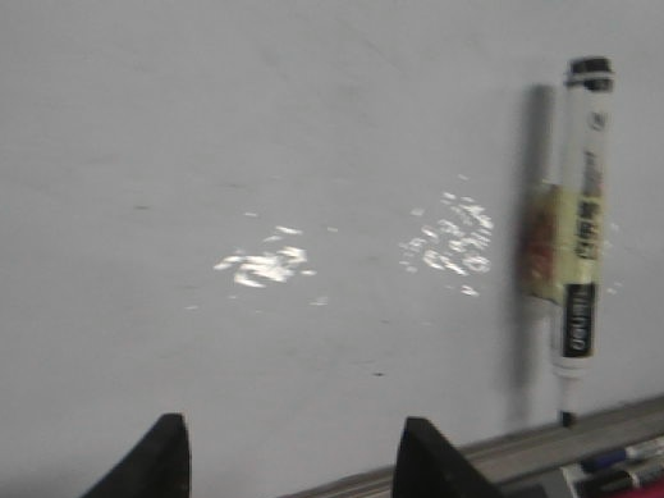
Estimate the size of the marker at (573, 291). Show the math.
Real span ~ 14.1 cm
Endpoints: (564, 425), (590, 57)
Apparent span = sqrt((590 - 564)**2 + (425 - 57)**2) = 369 px
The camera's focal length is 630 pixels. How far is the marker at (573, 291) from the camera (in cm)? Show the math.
Depth = focal length * real span / apparent span = 630 * 14.1 / 369 = 24.1 cm
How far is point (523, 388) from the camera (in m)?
0.252
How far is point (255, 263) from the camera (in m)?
0.206
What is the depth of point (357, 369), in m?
0.226
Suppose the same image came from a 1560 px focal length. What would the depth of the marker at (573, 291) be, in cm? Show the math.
Depth = focal length * real span / apparent span = 1560 * 14.1 / 369 = 59.6 cm
